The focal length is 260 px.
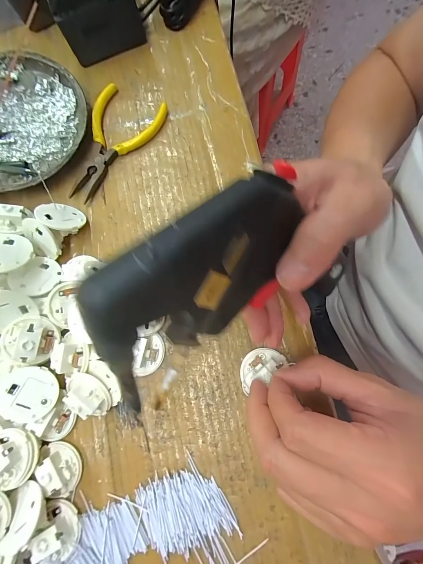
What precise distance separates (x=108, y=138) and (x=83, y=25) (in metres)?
0.099

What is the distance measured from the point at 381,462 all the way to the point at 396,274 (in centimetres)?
21.6

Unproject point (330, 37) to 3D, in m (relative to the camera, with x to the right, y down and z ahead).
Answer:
(0.529, -1.093, 1.177)

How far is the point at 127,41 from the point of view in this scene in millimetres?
270

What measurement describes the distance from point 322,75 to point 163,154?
1327 mm

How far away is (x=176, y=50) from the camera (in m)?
0.280

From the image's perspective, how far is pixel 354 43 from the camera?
119.4 cm

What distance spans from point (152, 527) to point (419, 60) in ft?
1.481

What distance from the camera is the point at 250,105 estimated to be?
2.638 ft

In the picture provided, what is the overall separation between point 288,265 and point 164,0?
0.314m

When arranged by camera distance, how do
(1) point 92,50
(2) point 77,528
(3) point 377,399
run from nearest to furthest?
(3) point 377,399, (2) point 77,528, (1) point 92,50

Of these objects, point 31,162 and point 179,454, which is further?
point 31,162

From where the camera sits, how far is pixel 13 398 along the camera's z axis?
0.192 meters

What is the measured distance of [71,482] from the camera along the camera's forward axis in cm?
20.1

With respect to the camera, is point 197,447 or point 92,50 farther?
point 92,50

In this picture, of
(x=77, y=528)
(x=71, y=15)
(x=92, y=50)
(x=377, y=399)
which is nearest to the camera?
(x=377, y=399)

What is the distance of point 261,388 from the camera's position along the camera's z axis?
0.609 ft

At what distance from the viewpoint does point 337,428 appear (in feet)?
0.433

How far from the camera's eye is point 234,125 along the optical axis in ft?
0.843

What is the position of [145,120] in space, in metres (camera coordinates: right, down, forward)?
(-0.066, -0.162, 0.265)

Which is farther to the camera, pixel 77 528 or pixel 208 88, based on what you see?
pixel 208 88

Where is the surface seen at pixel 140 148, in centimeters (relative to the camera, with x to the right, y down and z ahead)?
(-6.9, -13.1, 25.8)

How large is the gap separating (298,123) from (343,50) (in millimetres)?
442
